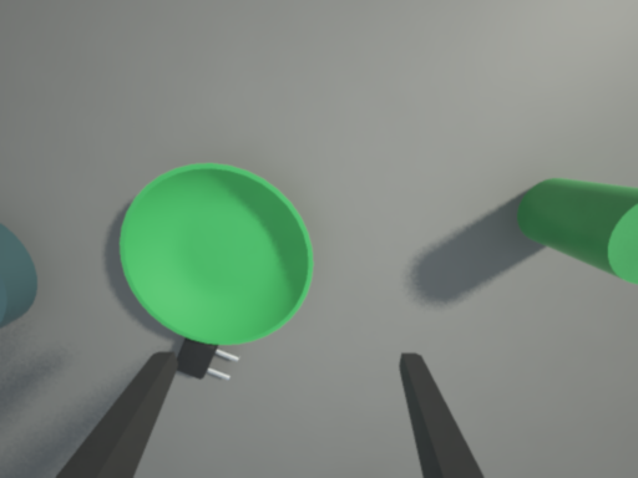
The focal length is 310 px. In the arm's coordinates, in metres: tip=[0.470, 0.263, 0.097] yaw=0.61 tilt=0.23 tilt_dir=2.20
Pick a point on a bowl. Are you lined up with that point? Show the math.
Bowl: pixel (216, 254)
Spot straight below the gripper: (304, 252)
Gap right in the picture ≈ -0.064 m
Gap up in the picture ≈ -0.008 m
Picture right, in the arm's axes = (cos(yaw), sin(yaw)) = (cos(0.61), sin(0.61)) = (0.820, 0.573)
Picture up, in the arm's axes = (-sin(yaw), cos(yaw)) = (-0.573, 0.820)
Move = gap right × picture right + gap up × picture up = -0.064 × (0.820, 0.573) + (-0.008) × (-0.573, 0.820) = (-0.048, -0.043) m
New position = tip + move = (0.470, 0.263) + (-0.048, -0.043) = (0.422, 0.220) m
Length of the move = √((-0.048)² + (-0.043)²) = 0.064 m
Lined up (within 0.02 m)? 0.064 ≥ 0.02, so no
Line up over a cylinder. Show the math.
Cylinder: pixel (585, 223)
Spot straight below the gripper: (304, 252)
Gap right in the picture ≈ 0.148 m
Gap up in the picture ≈ 0.030 m
Picture right, in the arm's axes = (cos(yaw), sin(yaw)) = (cos(0.61), sin(0.61)) = (0.820, 0.573)
Picture up, in the arm's axes = (-sin(yaw), cos(yaw)) = (-0.573, 0.820)
Move = gap right × picture right + gap up × picture up = 0.148 × (0.820, 0.573) + 0.030 × (-0.573, 0.820) = (0.104, 0.109) m
New position = tip + move = (0.470, 0.263) + (0.104, 0.109) = (0.574, 0.372) m
Length of the move = √(0.104² + 0.109²) = 0.151 m
Lined up already (within 0.02 m)? 0.151 ≥ 0.02, so no
